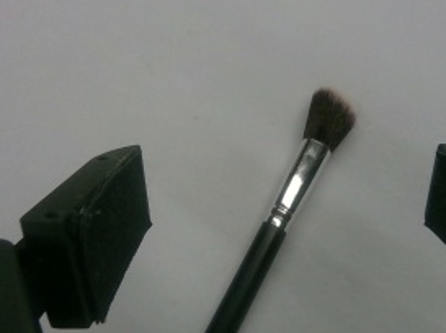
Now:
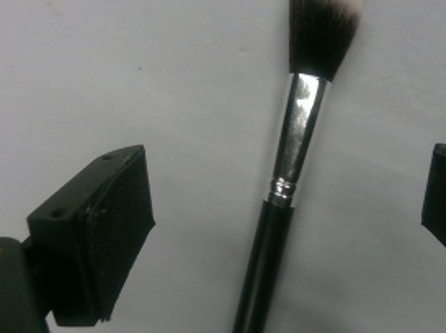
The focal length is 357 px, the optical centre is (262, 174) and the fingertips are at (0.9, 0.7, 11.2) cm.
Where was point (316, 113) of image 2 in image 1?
[317, 167]
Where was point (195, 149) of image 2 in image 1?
[218, 175]
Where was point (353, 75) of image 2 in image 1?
[346, 157]
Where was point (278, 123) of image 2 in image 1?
[287, 170]
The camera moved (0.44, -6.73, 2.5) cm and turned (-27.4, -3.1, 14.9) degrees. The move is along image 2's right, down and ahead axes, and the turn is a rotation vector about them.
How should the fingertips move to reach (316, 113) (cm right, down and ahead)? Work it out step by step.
Same point in image 1: (317, 167)
Lens distortion: small
Corrected for the turn = (317, 167) rotated by (27.4, 3.1, -14.9) degrees = (318, -39)
Shift in y = -39 - 113 = -152 px
Pixels from centre = -39 - 174 = -213 px
Depth = (focal length × move down - pixels from centre × move ahead) / shift = (357 × (-6.73) - (-213) × 2.5) / (-152) = (-2402.61 - (-532.5)) / (-152) = -1870.11 / (-152) = 12.3 cm
Right of the camera = (x - centre x) × depth / focal length = (316 - 262) × 12.3 / 357 = 1.9 cm
Down from the camera = (y - centre y) × depth / focal length = (113 - 174) × 12.3 / 357 = -2.1 cm
From the fingertips = (right, down, depth) - fingertips = (1.9, -2.1, 12.3) - (0.9, 0.7, 11.2) = (1.0, -2.8, 1.1) cm
Would closing now pinch that exact spot? no
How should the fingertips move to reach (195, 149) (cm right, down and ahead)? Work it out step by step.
Same point in image 1: (218, 175)
Lens distortion: small
Corrected for the turn = (218, 175) rotated by (27.4, 3.1, -14.9) degrees = (212, 4)
Shift in y = 4 - 149 = -145 px
Pixels from centre = 4 - 174 = -170 px
Depth = (focal length × move down - pixels from centre × move ahead) / shift = (357 × (-6.73) - (-170) × 2.5) / (-145) = (-2402.61 - (-425)) / (-145) = -1977.61 / (-145) = 13.6 cm
Right of the camera = (x - centre x) × depth / focal length = (195 - 262) × 13.6 / 357 = -2.6 cm
Down from the camera = (y - centre y) × depth / focal length = (149 - 174) × 13.6 / 357 = -1.0 cm
From the fingertips = (right, down, depth) - fingertips = (-2.6, -1.0, 13.6) - (0.9, 0.7, 11.2) = (-3.5, -1.7, 2.4) cm
Would closing now pinch that exact spot? no
